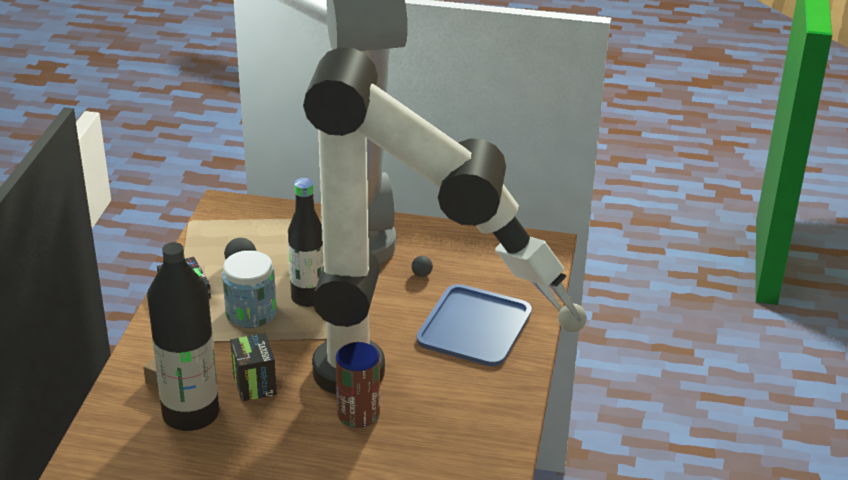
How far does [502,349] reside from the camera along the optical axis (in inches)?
91.20

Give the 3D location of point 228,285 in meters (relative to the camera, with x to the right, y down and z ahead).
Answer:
(-0.318, 0.074, 2.309)

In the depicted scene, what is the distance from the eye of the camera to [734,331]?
3738 mm

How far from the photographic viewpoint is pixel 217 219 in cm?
261.2

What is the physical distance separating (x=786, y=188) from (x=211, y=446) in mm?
1989

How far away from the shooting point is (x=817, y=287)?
12.791ft

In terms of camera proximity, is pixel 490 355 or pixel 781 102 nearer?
pixel 490 355

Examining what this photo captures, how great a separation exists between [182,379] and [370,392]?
0.279 metres

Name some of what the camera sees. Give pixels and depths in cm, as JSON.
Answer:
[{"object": "ball", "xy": [571, 319], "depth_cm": 211.7}, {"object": "bottle", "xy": [183, 343], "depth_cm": 205.5}]

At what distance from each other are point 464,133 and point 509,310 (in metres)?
0.543

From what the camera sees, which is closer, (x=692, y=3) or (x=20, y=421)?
(x=20, y=421)

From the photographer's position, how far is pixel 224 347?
2315 millimetres

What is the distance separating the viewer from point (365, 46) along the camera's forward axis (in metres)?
2.158

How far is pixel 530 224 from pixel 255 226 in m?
0.622

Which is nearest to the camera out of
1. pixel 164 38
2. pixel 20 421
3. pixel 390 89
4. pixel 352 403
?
pixel 352 403

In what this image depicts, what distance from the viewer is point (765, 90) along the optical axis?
4789mm

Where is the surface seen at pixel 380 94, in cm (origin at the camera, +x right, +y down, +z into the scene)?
(-6.0, -20.1, 195.8)

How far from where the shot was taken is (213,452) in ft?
6.947
